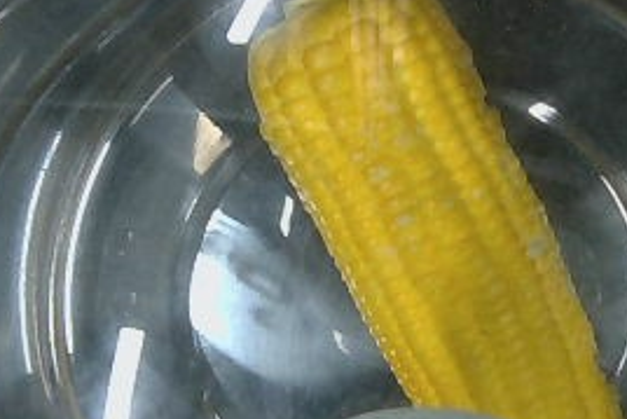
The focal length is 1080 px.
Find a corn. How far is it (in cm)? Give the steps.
Position in the image: (380, 125)
Endpoints: (363, 316), (549, 223)
Apparent size = √((549 - 363)² + (316 - 223)²) = 208 px
True size ≈ 4.9 cm
Depth = focal length × true size / apparent size = 1080 × 4.9 / 208 = 25.4 cm
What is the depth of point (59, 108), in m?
0.228
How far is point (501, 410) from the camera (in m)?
0.249
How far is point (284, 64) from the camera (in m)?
0.233
